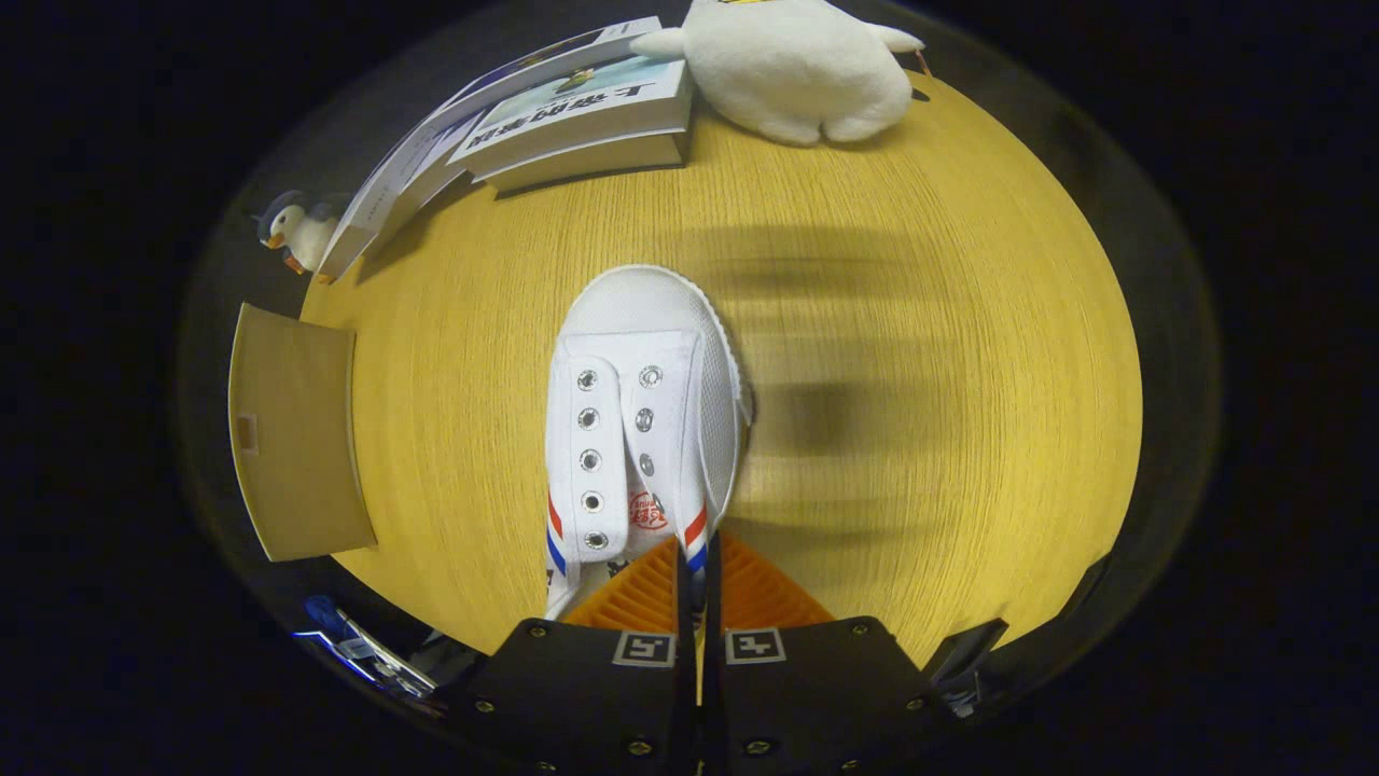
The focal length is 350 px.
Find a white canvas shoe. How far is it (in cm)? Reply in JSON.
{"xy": [649, 397], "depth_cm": 13.2}
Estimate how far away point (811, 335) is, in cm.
16.8
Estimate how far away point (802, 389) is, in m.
0.168
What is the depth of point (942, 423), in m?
0.155
